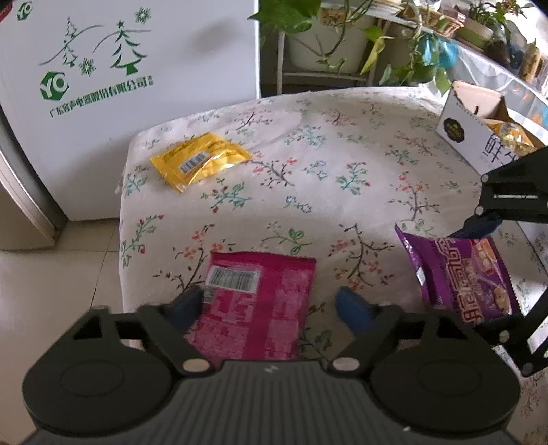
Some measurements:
If I'm looking through this camera, how far away is the floral tablecloth located at (342,154) in cm?
=> 25.0
The pink snack packet located at (263,301) is it farther from camera than the open white carton located at (469,134)? True or false?
=> False
What's the range from the camera to the white appliance located at (120,85) in cm?
=> 28.6
Let me know how far beyond the spot at (162,244) the yellow packet located at (200,160) sits along the viewing direction. Answer in cm.
=> 3.8
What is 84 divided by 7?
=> 84 divided by 7 is 12.
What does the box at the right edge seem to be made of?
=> Cardboard
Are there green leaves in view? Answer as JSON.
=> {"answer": "yes"}
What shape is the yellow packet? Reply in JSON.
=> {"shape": "rectangular"}
